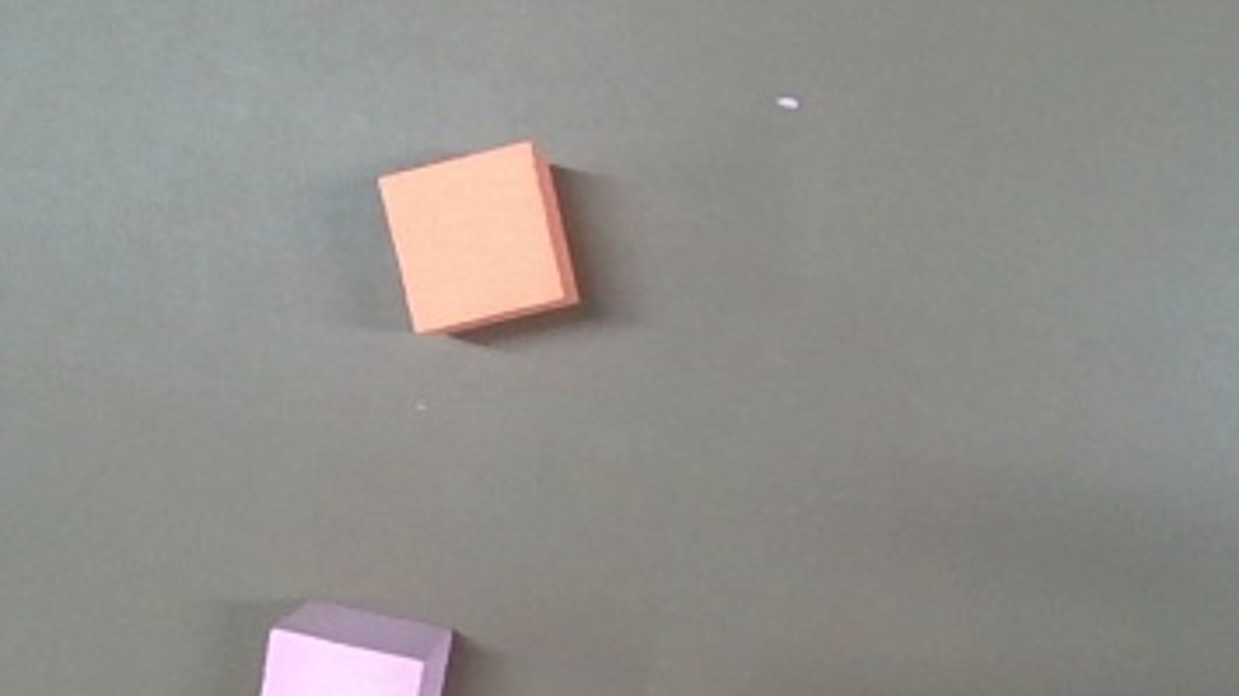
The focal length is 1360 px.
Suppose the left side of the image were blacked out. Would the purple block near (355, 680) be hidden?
Yes
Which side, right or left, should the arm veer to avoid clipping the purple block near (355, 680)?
Right
